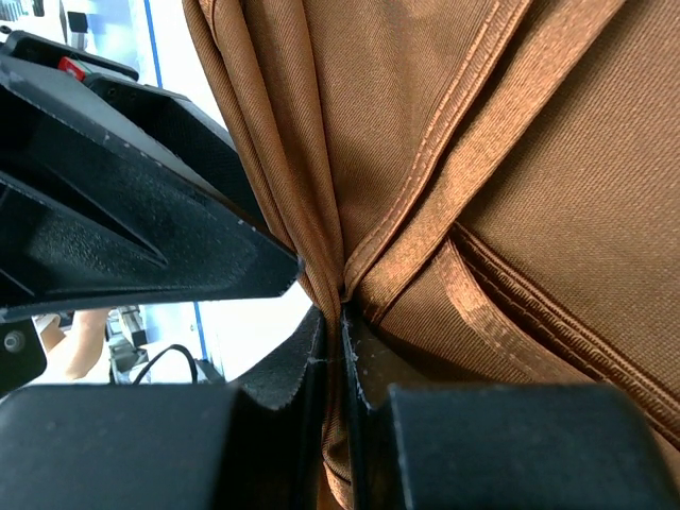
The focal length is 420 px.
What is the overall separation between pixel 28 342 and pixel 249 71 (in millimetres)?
168

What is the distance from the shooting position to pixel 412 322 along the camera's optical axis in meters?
0.11

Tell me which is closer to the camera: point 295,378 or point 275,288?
point 295,378

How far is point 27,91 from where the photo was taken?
0.09 metres

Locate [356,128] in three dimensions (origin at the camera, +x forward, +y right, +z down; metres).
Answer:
(0.116, 0.005, -0.036)

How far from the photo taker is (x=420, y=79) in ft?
0.32

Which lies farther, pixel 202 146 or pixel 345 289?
pixel 202 146

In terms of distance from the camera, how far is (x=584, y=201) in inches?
2.92

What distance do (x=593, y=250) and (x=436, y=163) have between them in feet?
0.13

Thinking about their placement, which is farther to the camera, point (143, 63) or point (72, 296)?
point (143, 63)

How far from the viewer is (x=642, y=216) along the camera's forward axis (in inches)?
2.66

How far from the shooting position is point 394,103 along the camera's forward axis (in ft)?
0.35

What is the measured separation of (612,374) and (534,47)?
0.06 m

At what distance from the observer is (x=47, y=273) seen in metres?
0.11

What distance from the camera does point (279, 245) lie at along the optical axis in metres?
0.10

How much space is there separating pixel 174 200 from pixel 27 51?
66mm

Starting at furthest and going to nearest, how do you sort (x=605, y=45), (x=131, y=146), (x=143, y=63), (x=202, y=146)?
(x=143, y=63) > (x=202, y=146) > (x=131, y=146) > (x=605, y=45)

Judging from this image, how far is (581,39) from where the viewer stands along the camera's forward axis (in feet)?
0.23

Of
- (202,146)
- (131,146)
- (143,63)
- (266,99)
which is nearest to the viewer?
(131,146)

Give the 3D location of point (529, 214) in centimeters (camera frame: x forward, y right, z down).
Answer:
(8.3, 3.9, -0.8)

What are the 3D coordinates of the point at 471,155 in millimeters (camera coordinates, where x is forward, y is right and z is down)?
(90, 29, -22)
